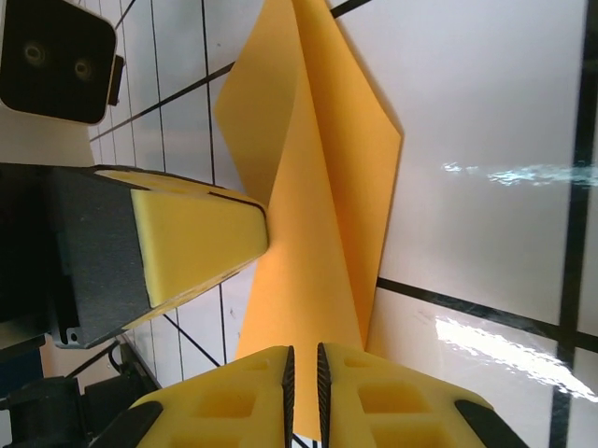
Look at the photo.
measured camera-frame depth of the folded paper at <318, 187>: 13.5 cm
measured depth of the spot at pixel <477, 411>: 6.0 cm
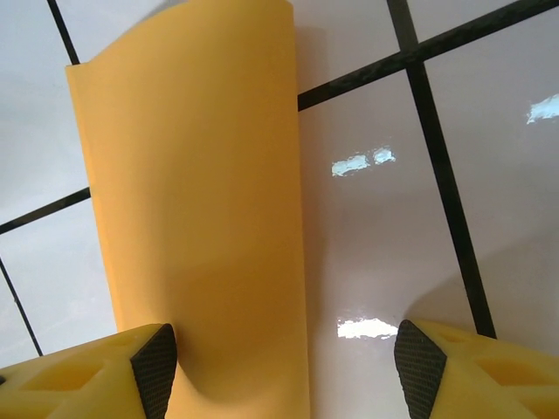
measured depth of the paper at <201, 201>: 8.9 cm
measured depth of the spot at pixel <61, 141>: 12.9 cm
